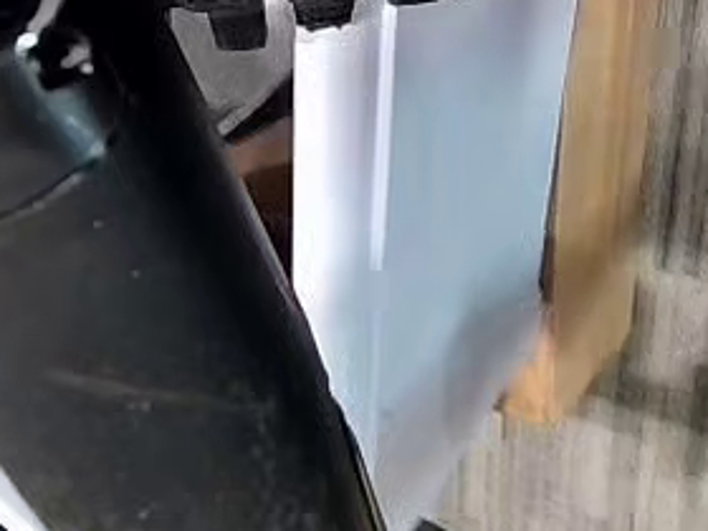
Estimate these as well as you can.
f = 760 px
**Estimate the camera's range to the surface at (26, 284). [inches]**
2.6 inches.

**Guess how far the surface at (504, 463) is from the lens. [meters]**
0.847 meters.

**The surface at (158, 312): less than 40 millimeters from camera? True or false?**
False.

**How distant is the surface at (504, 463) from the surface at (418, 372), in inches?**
19.2 inches.

